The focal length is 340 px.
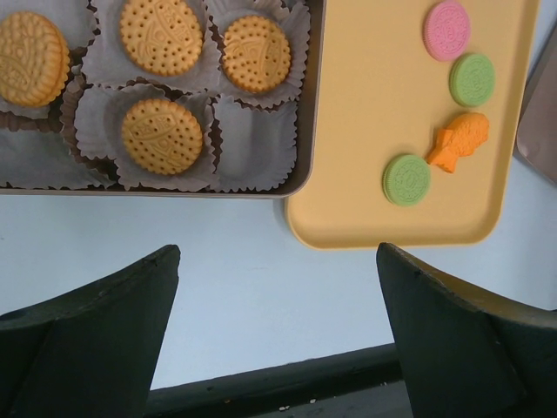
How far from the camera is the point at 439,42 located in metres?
0.275

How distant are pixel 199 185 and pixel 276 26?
11.8cm

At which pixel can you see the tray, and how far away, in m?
(365,131), 0.275 m

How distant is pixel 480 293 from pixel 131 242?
0.696 ft

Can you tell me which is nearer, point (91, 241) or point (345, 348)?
point (91, 241)

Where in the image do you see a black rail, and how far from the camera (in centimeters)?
[262, 383], 29.4 centimeters

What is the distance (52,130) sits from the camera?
0.191 meters

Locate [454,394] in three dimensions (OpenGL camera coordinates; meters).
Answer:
(0.044, -0.046, -0.085)

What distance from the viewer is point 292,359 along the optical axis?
29.5 centimetres

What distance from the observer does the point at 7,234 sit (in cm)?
20.8

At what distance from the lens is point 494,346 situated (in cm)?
6.9

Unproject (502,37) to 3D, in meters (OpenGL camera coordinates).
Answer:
(0.198, 0.155, -0.301)

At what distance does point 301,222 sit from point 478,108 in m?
0.195

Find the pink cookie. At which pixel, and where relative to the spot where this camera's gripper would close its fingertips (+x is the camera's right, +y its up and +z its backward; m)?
(446, 30), offset (0.136, 0.166, -0.126)

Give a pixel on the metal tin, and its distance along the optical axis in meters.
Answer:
(306, 131), 0.217 meters

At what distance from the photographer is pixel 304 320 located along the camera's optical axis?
0.292 m

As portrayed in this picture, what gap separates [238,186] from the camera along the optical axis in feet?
0.725

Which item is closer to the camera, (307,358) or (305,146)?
(305,146)

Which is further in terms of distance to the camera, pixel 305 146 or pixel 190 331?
pixel 190 331

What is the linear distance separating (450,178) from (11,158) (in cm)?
32.7

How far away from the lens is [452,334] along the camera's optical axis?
3.35 inches
